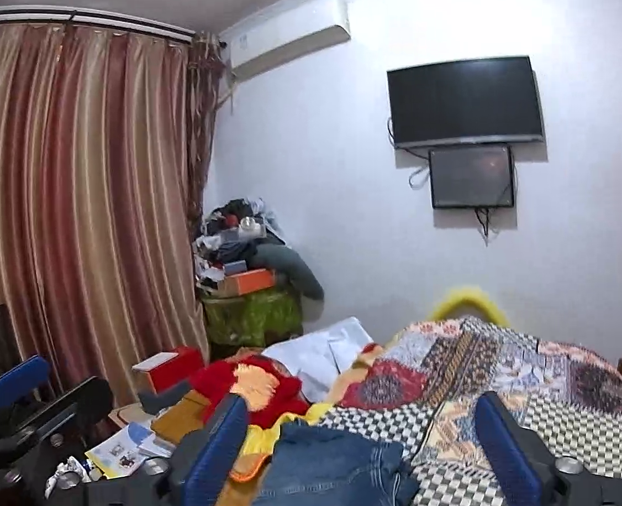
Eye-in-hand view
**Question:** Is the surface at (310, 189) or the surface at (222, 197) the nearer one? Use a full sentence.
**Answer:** Comparing the surface at (310, 189) and the surface at (222, 197), the smaller distance from the camera belongs to the surface at (310, 189).

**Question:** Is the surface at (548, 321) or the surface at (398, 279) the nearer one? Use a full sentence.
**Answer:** Comparing the surface at (548, 321) and the surface at (398, 279), the smaller distance from the camera belongs to the surface at (548, 321).

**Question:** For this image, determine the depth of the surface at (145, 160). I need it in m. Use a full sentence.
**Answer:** The surface at (145, 160) has a depth from the camera of 1.84 m.

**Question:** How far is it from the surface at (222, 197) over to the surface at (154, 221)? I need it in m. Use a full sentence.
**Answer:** The distance from the surface at (222, 197) to the surface at (154, 221) is 0.68 m.

